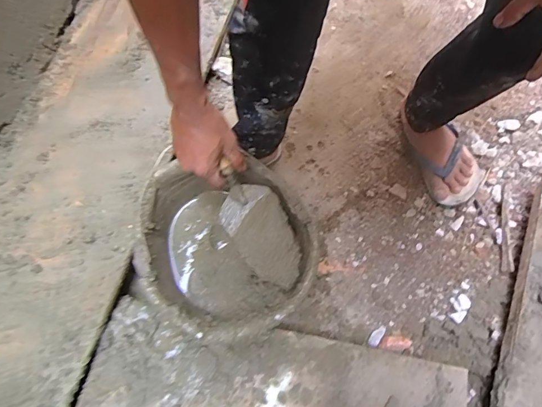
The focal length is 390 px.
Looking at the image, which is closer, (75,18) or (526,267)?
(526,267)

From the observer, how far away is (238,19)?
58.3cm

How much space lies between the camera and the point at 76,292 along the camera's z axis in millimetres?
697

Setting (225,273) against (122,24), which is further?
(122,24)

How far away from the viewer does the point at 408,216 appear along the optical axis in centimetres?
85.5

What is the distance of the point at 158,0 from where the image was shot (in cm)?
39.5

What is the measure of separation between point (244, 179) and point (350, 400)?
424 millimetres

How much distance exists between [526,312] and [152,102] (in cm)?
81.4

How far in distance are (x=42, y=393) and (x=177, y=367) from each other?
8.42 inches

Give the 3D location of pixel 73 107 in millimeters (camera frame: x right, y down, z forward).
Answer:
(-421, -204, 843)

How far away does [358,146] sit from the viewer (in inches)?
35.75

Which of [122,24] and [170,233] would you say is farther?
[122,24]

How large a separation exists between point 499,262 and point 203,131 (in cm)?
63.8

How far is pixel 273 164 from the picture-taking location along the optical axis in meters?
0.88

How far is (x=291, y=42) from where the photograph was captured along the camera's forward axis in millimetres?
606

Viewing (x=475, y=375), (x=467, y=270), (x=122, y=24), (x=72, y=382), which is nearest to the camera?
(x=72, y=382)

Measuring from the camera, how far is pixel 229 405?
2.195 feet

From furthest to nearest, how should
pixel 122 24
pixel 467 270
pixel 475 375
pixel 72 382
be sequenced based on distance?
pixel 122 24
pixel 467 270
pixel 475 375
pixel 72 382

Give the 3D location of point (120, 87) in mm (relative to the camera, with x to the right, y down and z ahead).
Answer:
(-325, -251, 853)

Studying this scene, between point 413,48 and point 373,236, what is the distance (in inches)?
19.40

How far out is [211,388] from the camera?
2.226 ft

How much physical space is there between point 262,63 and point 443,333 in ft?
1.96

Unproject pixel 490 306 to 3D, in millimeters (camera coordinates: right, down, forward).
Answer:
(426, 200, 760)
